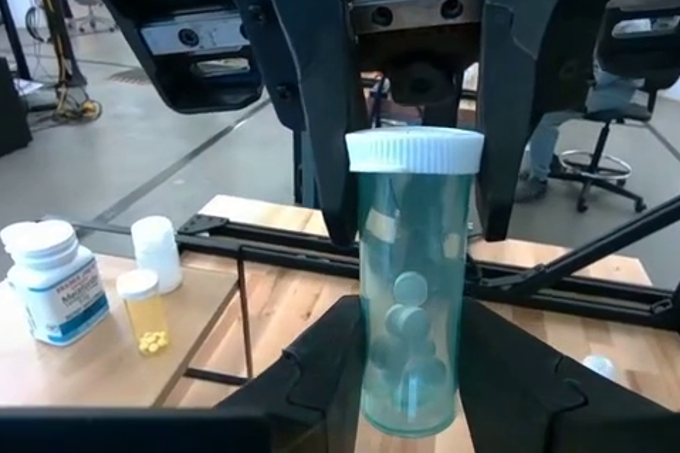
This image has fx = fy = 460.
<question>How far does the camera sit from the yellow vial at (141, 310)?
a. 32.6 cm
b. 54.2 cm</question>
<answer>a.</answer>
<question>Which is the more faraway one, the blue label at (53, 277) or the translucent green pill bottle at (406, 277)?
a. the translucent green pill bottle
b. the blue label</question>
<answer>b.</answer>
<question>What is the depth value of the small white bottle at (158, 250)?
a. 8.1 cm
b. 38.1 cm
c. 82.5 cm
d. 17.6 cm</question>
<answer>b.</answer>
